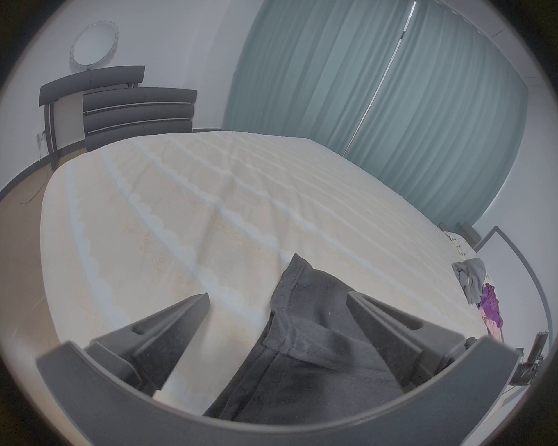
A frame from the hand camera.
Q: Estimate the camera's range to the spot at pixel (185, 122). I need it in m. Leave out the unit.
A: 1.369
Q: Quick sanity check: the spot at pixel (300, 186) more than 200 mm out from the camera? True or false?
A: True
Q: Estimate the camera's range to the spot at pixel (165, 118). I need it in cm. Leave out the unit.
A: 116.4
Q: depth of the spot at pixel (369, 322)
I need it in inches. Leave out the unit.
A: 2.6
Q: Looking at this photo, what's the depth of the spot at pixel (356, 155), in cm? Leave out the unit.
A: 127.9
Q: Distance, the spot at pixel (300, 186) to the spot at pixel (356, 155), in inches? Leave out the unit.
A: 51.7
